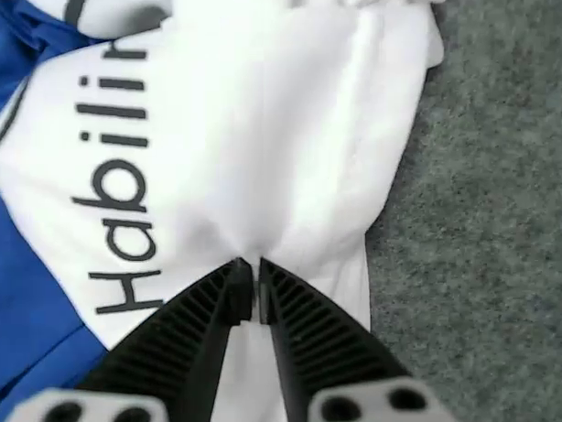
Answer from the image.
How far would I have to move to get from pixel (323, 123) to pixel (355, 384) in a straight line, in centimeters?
7.7 centimetres.

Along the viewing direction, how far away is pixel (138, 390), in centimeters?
8.0 centimetres.

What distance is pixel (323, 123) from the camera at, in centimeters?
12.8 centimetres.

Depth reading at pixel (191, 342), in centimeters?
9.1 centimetres.

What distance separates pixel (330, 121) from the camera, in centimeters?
12.8 centimetres.

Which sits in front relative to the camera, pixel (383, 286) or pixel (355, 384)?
Pixel (355, 384).

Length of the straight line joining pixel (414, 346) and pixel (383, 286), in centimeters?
2.7 centimetres.

